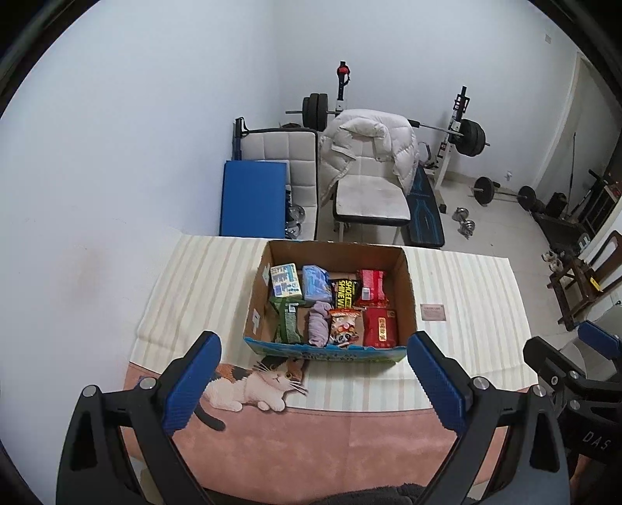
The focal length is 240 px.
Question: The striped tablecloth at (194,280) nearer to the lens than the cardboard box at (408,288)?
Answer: no

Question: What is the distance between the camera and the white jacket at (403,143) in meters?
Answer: 1.158

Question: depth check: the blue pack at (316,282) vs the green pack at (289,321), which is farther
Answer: blue pack

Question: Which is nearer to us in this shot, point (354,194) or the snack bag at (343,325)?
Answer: snack bag at (343,325)

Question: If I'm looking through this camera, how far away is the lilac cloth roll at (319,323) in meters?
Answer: 0.493

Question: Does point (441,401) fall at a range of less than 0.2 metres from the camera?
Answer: yes

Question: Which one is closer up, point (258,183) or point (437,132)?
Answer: point (258,183)

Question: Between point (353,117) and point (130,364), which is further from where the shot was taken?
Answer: point (353,117)

